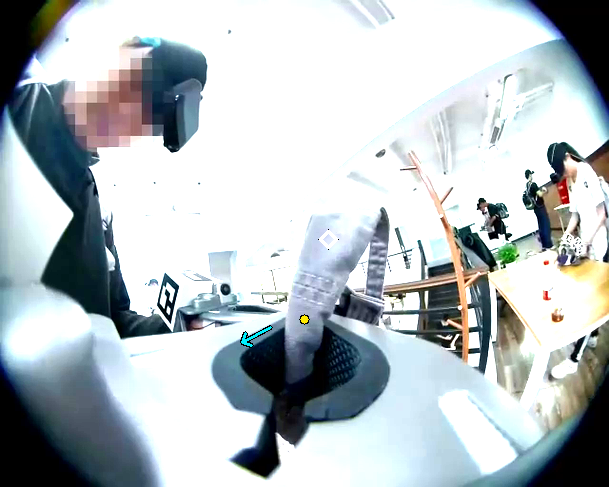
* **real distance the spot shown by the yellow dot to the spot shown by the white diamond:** 41 millimetres.
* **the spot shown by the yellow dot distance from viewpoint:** 65 millimetres.
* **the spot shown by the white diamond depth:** 69 millimetres.
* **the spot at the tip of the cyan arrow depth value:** 50 millimetres.
